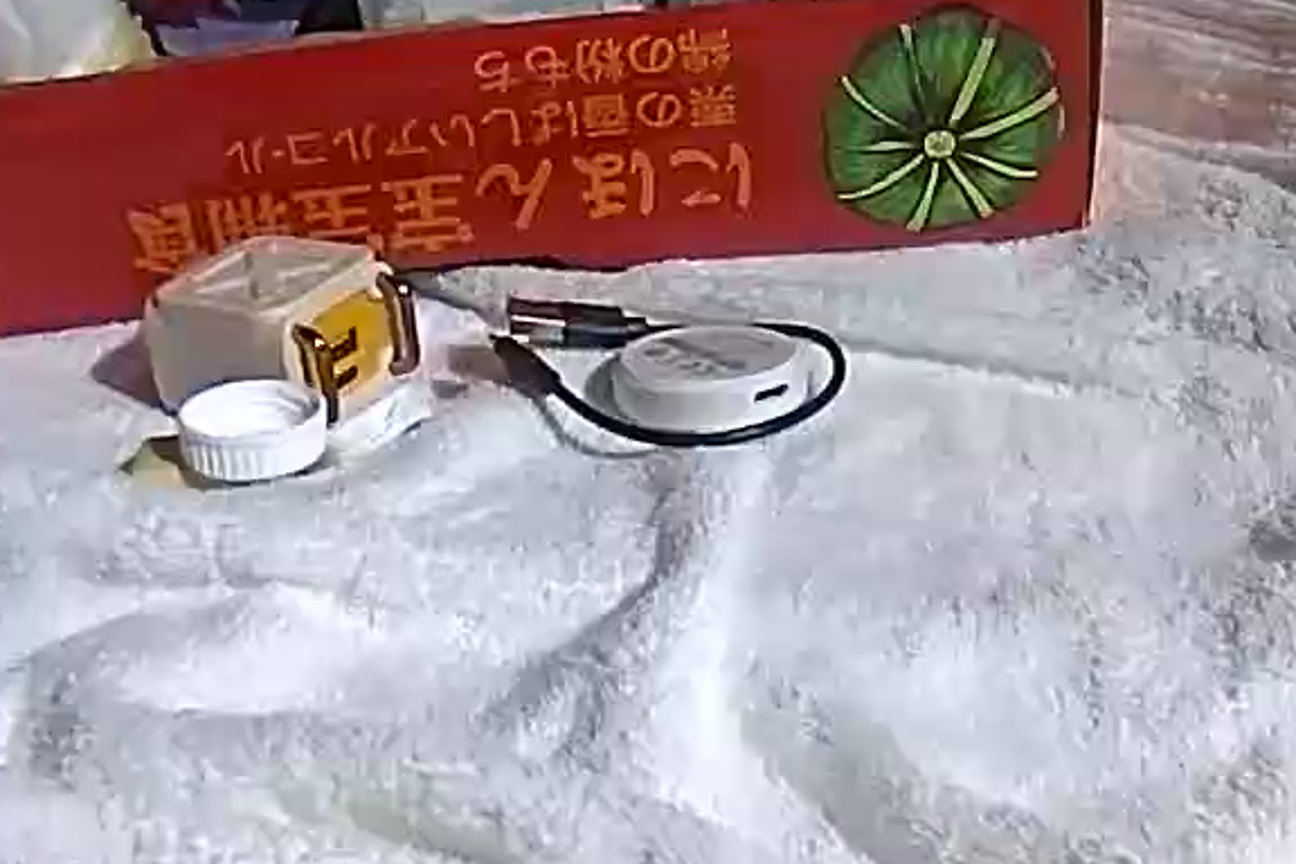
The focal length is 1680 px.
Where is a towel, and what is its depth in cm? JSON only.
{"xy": [1148, 671], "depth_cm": 23.8}
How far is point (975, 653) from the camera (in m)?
0.248
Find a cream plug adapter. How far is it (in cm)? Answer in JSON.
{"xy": [286, 322], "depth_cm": 33.8}
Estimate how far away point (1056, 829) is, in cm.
21.0
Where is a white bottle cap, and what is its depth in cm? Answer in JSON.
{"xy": [253, 435], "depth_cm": 31.4}
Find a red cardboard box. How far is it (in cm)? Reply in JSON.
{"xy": [478, 187], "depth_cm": 38.4}
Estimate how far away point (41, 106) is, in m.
0.373
